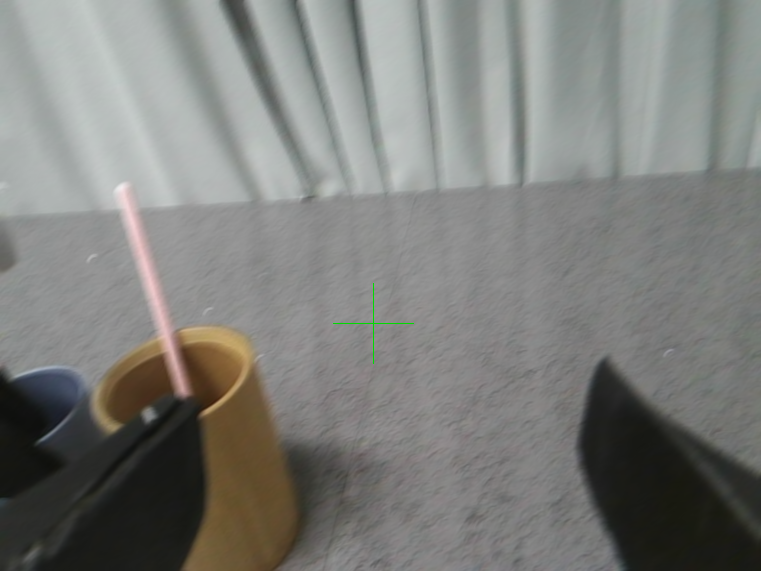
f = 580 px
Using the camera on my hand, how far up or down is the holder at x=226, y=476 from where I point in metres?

The holder at x=226, y=476 is 0.127 metres down.

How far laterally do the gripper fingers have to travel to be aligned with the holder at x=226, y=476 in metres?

It's 0.079 metres to the left.

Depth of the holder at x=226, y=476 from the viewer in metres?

Looks like 0.293 metres.

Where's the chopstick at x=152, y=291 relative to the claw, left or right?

Left.

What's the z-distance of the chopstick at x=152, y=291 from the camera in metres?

Depth: 0.295 metres.

